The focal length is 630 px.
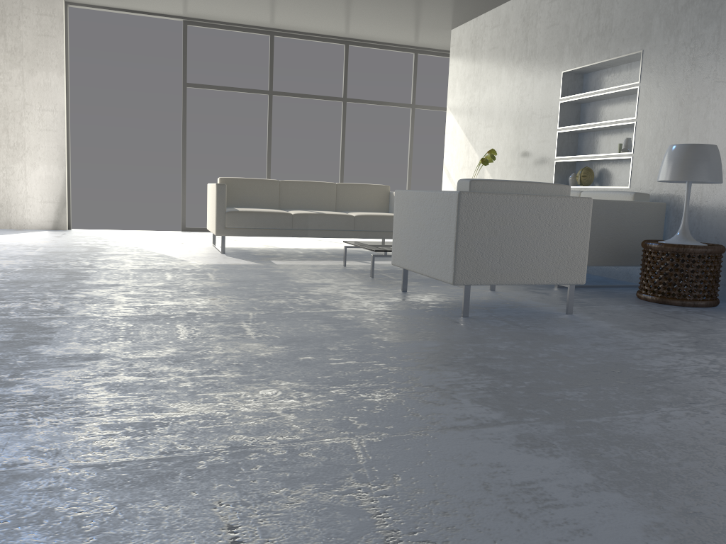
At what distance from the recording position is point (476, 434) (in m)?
1.52

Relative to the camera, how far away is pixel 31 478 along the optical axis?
1197 mm

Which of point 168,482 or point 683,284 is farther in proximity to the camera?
point 683,284

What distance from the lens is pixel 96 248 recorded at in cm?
528

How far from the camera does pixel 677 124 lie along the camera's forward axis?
4222mm

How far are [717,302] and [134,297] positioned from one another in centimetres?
323

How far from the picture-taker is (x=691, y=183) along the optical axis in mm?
3703

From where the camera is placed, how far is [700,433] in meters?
1.59

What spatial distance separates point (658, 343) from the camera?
261 centimetres

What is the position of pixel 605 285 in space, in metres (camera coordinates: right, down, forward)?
(1.65, 0.09, 4.28)

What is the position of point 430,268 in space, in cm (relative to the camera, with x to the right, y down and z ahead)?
(34, -2, 316)

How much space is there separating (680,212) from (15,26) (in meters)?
6.69

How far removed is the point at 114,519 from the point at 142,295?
2.26 meters

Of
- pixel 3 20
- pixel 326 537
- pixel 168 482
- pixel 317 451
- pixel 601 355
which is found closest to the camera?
pixel 326 537

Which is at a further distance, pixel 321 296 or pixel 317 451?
pixel 321 296

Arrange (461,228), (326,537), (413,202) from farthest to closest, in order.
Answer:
(413,202), (461,228), (326,537)

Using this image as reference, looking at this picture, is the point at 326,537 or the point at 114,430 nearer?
the point at 326,537

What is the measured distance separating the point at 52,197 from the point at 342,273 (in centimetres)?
428

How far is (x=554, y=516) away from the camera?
3.74 feet

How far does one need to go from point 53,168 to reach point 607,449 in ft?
22.9

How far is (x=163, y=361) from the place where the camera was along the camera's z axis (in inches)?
79.7

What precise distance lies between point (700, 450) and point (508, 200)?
65.9 inches

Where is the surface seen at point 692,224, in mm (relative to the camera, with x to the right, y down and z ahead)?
(2150, -312, 4105)
